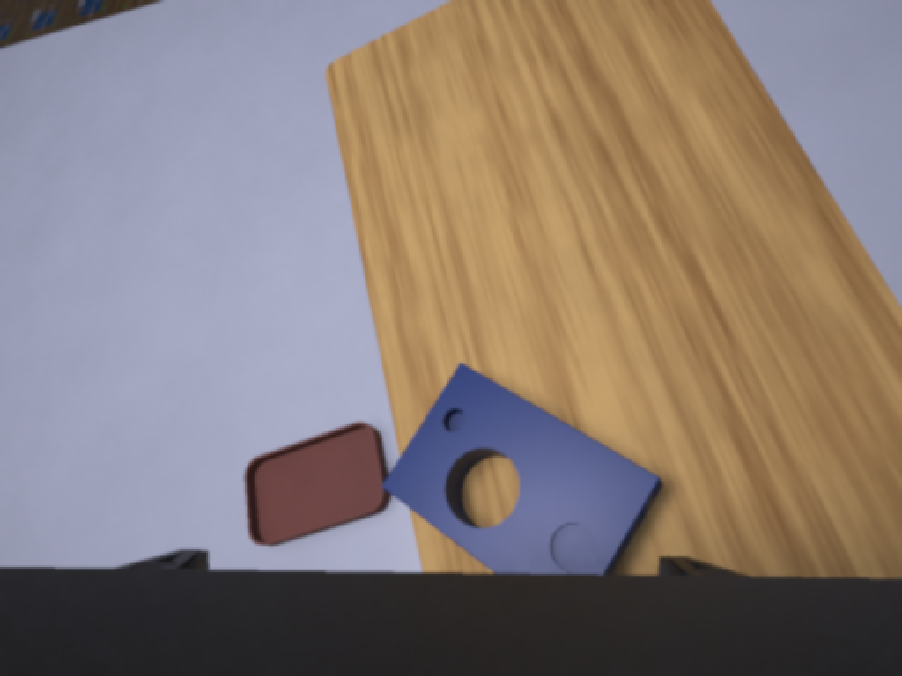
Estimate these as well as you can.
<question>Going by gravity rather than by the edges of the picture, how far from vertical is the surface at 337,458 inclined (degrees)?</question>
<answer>90 deg.</answer>
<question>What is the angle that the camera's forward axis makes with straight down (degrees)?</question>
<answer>29 deg.</answer>
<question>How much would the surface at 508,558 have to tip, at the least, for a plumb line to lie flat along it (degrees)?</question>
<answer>90 deg.</answer>
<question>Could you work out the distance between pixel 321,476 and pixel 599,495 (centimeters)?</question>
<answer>15.6 centimeters.</answer>
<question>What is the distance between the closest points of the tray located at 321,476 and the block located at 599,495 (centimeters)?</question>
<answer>0.6 centimeters.</answer>
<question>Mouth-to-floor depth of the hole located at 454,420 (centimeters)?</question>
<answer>0.8 centimeters.</answer>
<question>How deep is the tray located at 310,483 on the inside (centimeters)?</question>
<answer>0.8 centimeters.</answer>
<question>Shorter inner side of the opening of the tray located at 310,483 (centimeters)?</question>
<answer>4.6 centimeters.</answer>
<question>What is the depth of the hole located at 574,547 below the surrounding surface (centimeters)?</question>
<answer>0.3 centimeters.</answer>
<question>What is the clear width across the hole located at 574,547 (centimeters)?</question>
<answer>2.0 centimeters.</answer>
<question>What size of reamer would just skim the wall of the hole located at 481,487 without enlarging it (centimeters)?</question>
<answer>3.6 centimeters.</answer>
